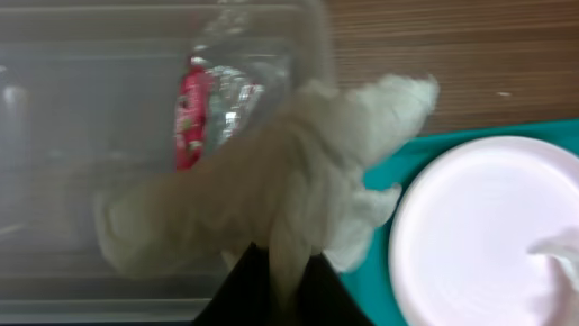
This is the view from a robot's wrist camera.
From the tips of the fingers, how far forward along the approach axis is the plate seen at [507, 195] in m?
0.168 m.
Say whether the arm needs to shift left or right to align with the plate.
Right.
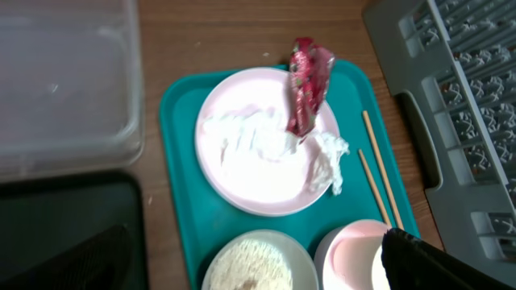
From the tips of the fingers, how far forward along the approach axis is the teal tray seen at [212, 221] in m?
0.162 m.
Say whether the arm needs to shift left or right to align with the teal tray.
Left.
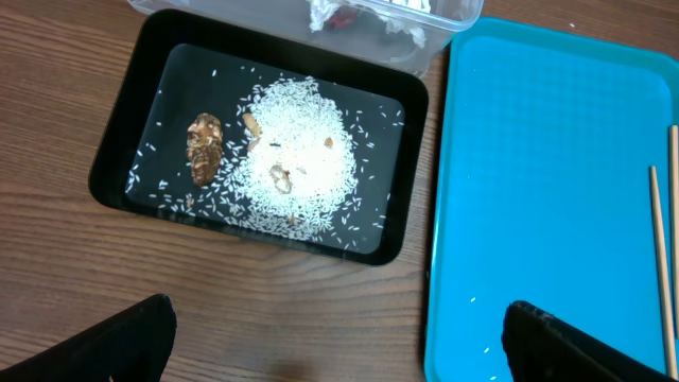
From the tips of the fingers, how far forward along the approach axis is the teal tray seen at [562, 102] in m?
0.330 m.
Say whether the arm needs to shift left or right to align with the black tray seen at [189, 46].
Left.
